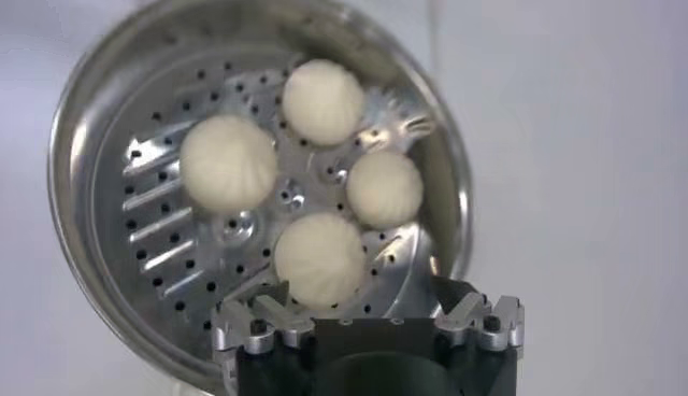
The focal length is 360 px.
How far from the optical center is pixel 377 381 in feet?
0.414

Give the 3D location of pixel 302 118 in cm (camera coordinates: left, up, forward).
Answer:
(3.8, 7.4, 30.7)

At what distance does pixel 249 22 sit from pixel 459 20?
0.363 meters

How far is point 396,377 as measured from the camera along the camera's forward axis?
5.06 inches

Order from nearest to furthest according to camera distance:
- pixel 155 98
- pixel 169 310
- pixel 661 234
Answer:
pixel 169 310
pixel 155 98
pixel 661 234

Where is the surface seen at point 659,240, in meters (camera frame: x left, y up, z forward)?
(-0.338, -0.039, 0.379)

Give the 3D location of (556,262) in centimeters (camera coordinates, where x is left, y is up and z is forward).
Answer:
(-24.2, -6.6, 40.6)

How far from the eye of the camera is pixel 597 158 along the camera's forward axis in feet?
1.329

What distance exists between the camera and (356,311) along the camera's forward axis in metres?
0.314

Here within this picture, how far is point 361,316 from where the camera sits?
31.5 centimetres

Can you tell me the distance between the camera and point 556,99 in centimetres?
44.6

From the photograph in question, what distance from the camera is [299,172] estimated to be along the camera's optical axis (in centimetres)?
32.1

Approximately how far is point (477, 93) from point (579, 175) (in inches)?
7.06

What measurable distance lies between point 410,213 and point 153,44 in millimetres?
245

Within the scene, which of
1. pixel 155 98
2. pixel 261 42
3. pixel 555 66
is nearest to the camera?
pixel 155 98

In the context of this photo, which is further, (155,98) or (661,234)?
(661,234)

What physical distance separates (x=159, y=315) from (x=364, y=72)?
0.879 ft

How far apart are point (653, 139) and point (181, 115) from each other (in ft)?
1.629

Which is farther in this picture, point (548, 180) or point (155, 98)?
point (548, 180)

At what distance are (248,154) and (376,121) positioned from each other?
14.1cm

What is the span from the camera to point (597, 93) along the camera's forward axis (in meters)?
0.417

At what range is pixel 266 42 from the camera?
31.9 centimetres

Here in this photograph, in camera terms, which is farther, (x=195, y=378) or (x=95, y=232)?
(x=95, y=232)
